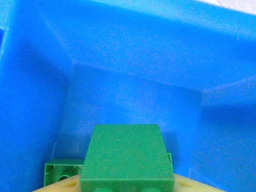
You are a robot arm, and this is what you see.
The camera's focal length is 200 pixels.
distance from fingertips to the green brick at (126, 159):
0.024 m
